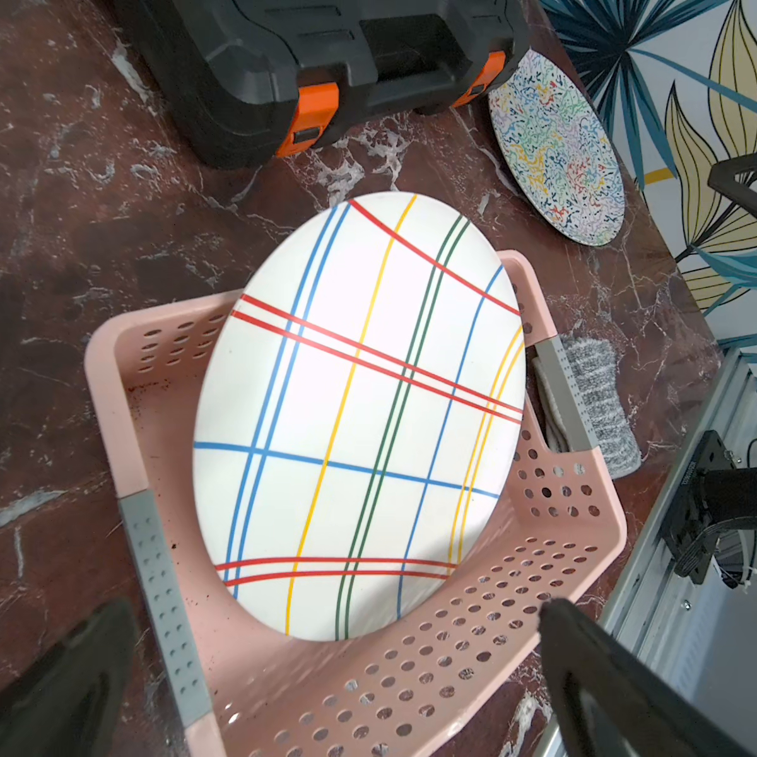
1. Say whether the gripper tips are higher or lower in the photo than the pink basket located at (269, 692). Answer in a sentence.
The gripper tips are higher in the photo.
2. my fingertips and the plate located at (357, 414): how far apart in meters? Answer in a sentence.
Distance is 0.157 m.
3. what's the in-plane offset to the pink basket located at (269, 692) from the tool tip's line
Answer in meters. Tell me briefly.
Roughly 0.036 m to the left and 0.169 m down.
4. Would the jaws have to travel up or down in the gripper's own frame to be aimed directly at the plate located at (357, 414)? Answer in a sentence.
In the end effector's frame, pointing straight at the plate located at (357, 414) requires the gripper to move down.
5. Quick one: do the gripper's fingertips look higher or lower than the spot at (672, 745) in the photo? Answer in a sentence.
The gripper's fingertips are higher in the photo.
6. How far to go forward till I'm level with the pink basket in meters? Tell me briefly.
0.077 m forward.
